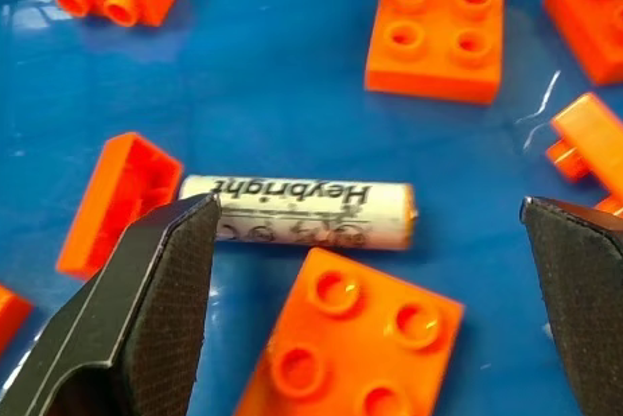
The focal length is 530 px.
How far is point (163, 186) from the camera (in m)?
0.125
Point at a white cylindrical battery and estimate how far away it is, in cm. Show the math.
Location: (299, 210)
Endpoints: (296, 243), (299, 179)
Apparent size = √((299 - 296)² + (243 - 179)²) = 64 px
Actual size ≈ 1.4 cm
Depth = focal length × actual size / apparent size = 530 × 1.4 / 64 = 11.6 cm
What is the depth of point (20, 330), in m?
0.113
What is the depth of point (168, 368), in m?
0.069
